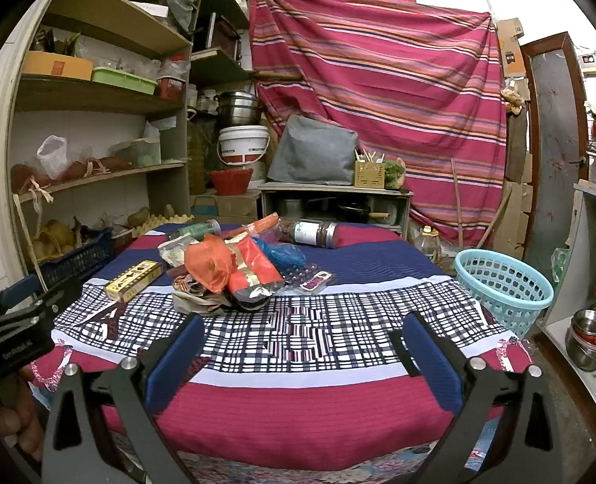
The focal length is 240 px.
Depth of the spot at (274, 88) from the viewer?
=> Somewhere near 52.9 inches.
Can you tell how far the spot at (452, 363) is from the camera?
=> It's 2.5 inches away.
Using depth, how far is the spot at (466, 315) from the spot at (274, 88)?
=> It's about 63.0 inches.
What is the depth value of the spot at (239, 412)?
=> 6.6 inches or so.
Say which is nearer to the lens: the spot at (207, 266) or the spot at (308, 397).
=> The spot at (308, 397), I think.
